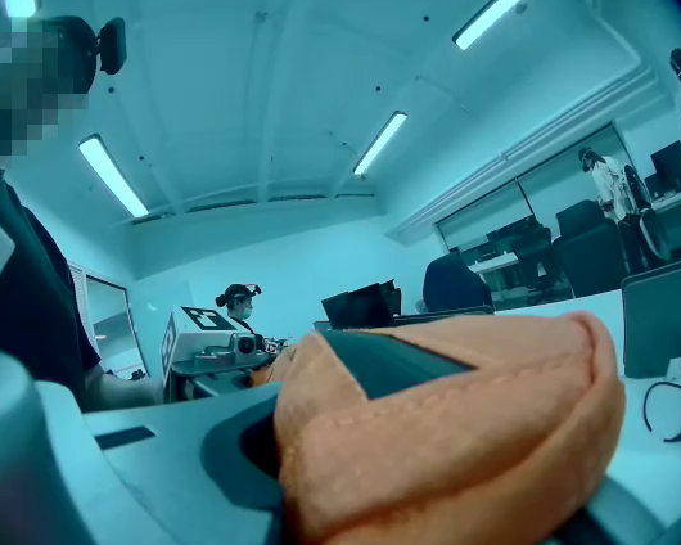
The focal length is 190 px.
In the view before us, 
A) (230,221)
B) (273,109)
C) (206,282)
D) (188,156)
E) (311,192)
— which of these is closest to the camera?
(273,109)

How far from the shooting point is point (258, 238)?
3003 millimetres

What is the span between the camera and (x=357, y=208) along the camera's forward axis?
3908 millimetres

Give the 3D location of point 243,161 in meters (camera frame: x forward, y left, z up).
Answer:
(2.390, 1.365, 1.598)

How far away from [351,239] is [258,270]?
1727mm

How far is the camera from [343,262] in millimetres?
3371

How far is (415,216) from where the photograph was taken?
332.9 cm

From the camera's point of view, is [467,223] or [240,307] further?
[467,223]

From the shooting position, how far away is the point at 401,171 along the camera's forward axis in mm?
3526

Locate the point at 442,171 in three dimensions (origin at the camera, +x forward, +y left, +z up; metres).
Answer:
(2.881, -1.714, 1.685)

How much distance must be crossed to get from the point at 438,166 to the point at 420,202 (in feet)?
2.360

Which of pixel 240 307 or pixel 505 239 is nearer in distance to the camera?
pixel 240 307

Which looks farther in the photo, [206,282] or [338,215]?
[338,215]

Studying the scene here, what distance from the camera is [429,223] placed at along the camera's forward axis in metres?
3.558

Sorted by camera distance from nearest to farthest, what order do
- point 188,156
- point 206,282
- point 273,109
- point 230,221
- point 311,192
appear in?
1. point 273,109
2. point 188,156
3. point 206,282
4. point 230,221
5. point 311,192

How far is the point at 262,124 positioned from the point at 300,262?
79.64 inches

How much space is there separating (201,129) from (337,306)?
8.217ft

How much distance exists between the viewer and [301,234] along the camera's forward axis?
327.8 centimetres

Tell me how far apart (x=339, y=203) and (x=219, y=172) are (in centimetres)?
225.0

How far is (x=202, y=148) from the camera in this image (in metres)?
1.896

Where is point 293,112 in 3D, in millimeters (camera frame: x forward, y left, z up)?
(1980, 554, 1973)

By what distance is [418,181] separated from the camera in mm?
3311

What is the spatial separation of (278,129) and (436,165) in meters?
2.550
